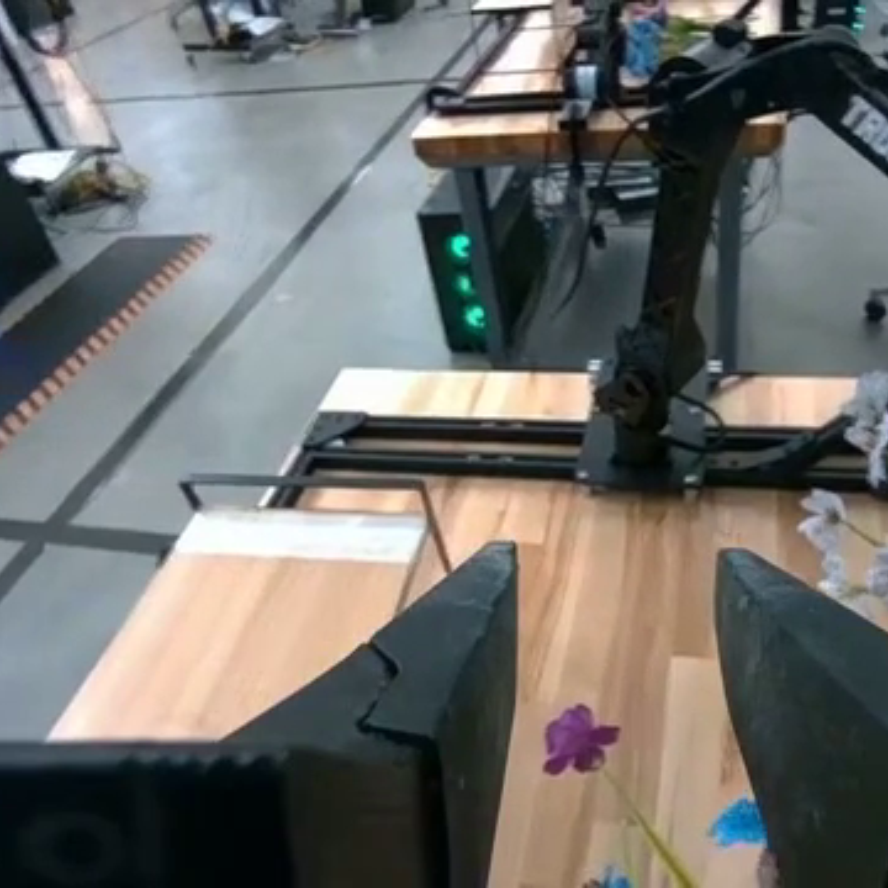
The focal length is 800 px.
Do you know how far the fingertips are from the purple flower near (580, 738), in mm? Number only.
268
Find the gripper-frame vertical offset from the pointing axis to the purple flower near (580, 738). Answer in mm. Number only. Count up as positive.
-186
